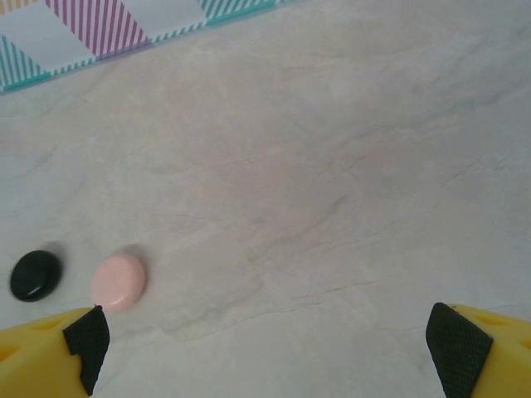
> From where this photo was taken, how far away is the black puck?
30.5 cm
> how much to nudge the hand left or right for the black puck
Left by 21.5 cm
